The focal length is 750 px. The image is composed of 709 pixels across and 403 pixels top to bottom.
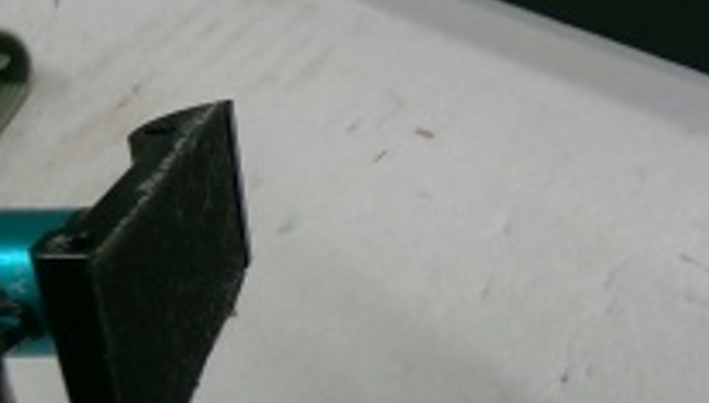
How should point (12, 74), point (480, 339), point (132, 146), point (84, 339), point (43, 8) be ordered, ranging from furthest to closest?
point (43, 8) → point (12, 74) → point (480, 339) → point (132, 146) → point (84, 339)

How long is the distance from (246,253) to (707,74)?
0.155 meters

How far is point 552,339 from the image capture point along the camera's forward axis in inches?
6.30

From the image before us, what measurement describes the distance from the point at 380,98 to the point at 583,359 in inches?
3.94

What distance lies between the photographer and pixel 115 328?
7.5 cm

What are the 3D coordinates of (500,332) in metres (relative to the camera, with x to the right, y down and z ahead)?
(0.033, 0.029, 0.164)

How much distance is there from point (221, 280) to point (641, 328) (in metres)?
0.099

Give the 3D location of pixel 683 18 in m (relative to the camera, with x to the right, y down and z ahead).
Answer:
(0.092, -0.051, 0.199)

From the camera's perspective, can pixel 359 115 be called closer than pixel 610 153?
No

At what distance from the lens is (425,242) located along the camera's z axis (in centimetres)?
18.3

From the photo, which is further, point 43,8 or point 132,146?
point 43,8

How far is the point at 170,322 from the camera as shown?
0.284ft

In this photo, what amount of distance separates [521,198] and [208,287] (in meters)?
0.109

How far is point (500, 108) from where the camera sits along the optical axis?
0.210m

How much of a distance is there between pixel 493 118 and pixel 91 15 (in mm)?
151

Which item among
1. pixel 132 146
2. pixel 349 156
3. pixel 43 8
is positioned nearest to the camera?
pixel 132 146

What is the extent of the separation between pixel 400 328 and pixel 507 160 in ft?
0.187

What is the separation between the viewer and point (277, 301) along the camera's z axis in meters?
0.179

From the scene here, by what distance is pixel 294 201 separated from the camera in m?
0.199

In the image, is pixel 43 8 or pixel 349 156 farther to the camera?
pixel 43 8

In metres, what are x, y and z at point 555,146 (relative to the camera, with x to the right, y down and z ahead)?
(0.055, -0.015, 0.197)

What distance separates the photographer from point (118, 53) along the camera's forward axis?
25.4 centimetres

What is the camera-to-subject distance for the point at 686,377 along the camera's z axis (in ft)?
0.487
